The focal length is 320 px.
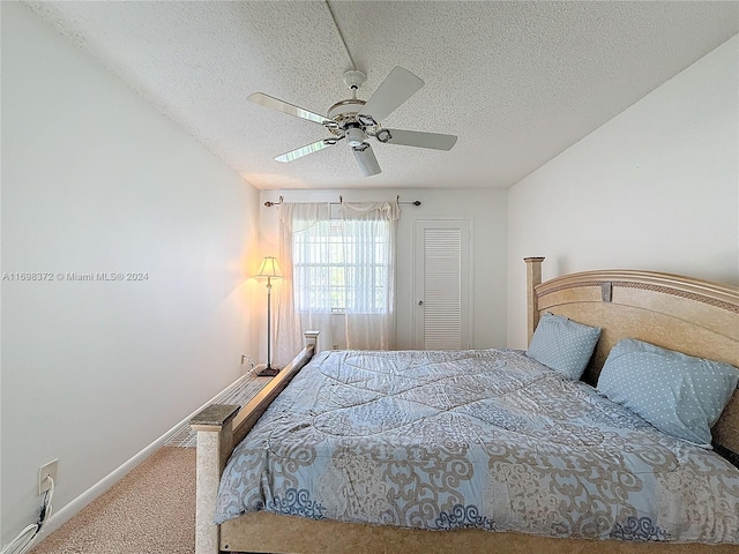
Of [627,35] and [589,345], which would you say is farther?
[589,345]

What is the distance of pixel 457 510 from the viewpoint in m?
1.21

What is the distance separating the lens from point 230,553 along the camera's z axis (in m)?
1.33

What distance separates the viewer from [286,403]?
5.72 feet

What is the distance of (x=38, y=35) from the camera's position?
59.7 inches

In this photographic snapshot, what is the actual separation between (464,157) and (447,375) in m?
2.12

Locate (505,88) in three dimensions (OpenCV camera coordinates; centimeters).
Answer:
(85, -118, 200)

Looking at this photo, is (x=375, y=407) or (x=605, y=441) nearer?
(x=605, y=441)

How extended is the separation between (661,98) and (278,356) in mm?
4363

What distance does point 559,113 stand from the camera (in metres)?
2.30

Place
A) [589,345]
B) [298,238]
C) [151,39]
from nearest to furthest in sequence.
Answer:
[151,39] → [589,345] → [298,238]

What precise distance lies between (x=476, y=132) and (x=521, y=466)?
2.37 meters

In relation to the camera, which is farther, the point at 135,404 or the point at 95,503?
the point at 135,404

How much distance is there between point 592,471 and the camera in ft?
3.97

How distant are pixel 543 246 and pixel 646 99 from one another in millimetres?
1549

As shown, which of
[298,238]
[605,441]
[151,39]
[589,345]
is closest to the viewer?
[605,441]

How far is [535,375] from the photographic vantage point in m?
2.16

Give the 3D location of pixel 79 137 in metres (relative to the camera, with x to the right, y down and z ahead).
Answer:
(-1.57, -0.75, 1.73)

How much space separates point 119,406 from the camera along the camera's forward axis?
78.9 inches

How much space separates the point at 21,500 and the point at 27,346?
0.69 m

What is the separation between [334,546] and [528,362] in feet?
6.00

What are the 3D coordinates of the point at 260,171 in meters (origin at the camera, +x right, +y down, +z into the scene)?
(-1.23, -1.19, 3.63)

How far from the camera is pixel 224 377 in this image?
134 inches
